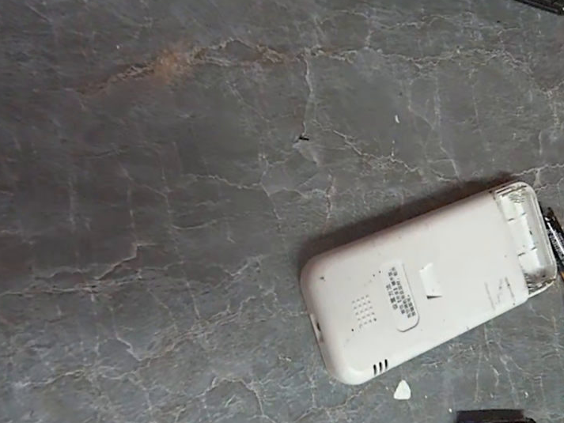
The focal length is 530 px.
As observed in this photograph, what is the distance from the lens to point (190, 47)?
0.233 meters

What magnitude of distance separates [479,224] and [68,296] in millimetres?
180

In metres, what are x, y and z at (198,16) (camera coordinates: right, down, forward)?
(-0.035, -0.077, 0.236)

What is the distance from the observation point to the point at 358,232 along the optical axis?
24.5 cm

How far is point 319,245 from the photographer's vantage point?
0.778 ft

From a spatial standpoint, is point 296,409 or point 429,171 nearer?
point 296,409

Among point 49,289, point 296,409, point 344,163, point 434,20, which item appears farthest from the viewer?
point 434,20

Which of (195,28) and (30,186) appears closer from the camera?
(30,186)

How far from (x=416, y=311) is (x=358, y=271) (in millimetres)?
32

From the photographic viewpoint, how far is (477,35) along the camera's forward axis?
11.28 inches

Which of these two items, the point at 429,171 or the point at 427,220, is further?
the point at 429,171

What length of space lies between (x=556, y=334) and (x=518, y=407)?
0.143 feet

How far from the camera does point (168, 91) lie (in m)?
0.226

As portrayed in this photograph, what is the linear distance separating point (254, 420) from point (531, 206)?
0.549ft

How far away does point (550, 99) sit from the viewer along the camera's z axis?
29.7cm

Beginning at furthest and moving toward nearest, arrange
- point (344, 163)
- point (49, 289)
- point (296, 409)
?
point (344, 163)
point (296, 409)
point (49, 289)

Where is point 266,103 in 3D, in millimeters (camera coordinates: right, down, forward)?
(-6, -43, 240)

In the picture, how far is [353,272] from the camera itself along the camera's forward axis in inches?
8.78

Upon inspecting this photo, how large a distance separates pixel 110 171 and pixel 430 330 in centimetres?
14.8

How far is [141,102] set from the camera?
222 mm

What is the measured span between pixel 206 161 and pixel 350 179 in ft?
0.219

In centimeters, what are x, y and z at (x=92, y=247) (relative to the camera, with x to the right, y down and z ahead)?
(-7.2, 1.3, 20.7)

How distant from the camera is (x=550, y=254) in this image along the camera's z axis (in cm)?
26.4
